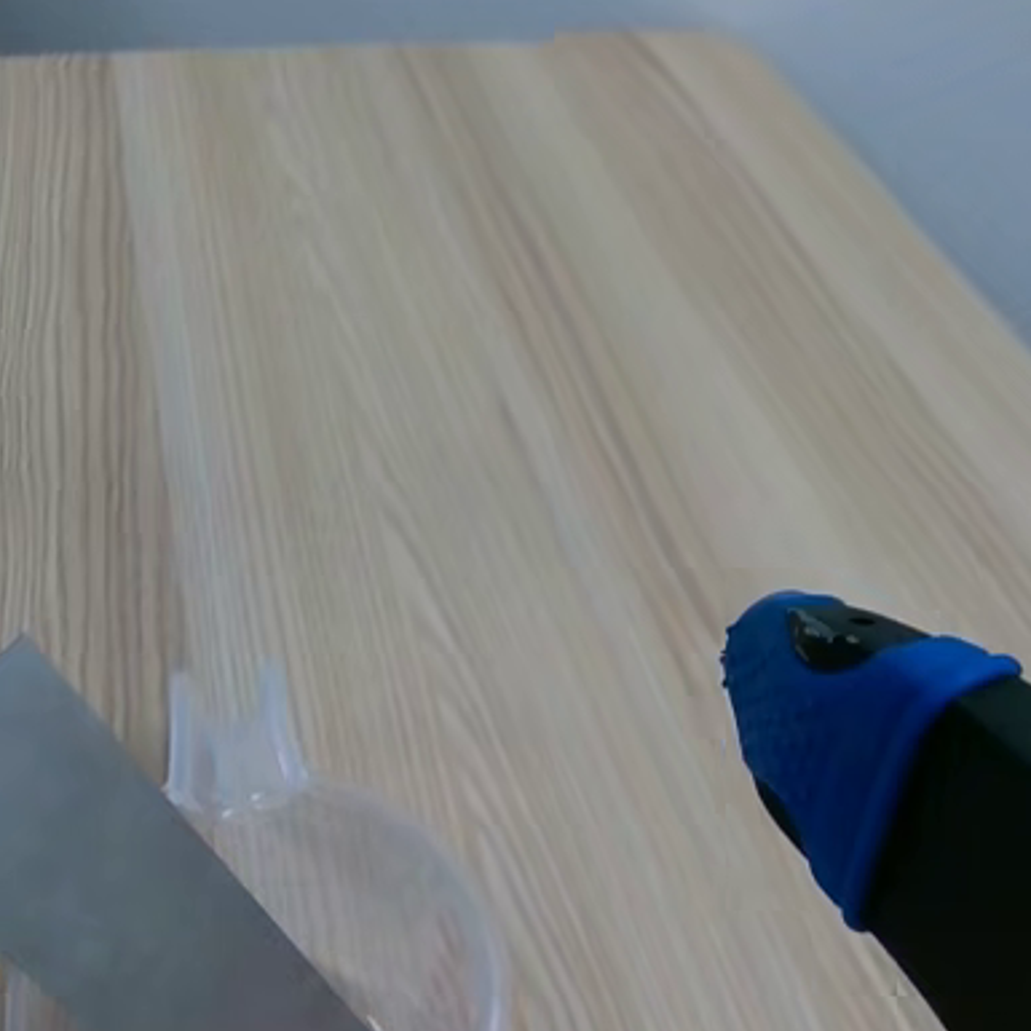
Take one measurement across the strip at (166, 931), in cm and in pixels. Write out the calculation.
Actual span ≈ 4.2 cm
Opposite edges: (73, 1020), (230, 870)
Span in pixels = √((230 − 73)² + (1020 − 870)²) = 217 px
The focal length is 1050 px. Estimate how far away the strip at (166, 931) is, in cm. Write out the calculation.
Distance from the camera = focal length × actual span / span in pixels = 1050 × 4.2 / 217 = 20.3 cm
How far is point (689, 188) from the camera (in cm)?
54.2
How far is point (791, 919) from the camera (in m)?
0.306
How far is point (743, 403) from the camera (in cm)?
44.3
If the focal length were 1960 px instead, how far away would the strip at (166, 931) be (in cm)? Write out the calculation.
Distance from the camera = focal length × actual span / span in pixels = 1960 × 4.2 / 217 = 37.9 cm
